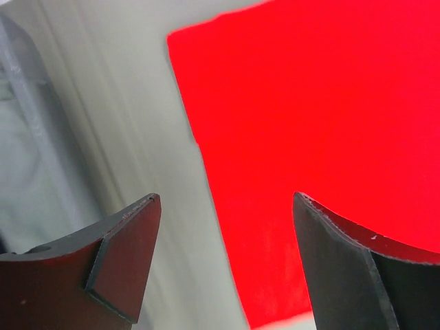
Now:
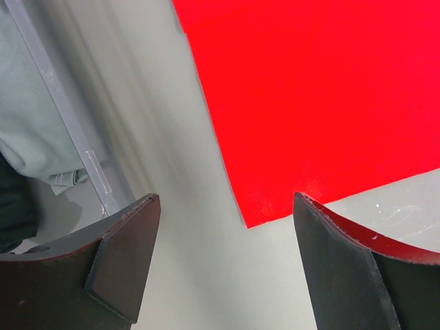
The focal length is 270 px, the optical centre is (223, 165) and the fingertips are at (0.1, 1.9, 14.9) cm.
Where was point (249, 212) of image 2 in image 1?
[252, 312]
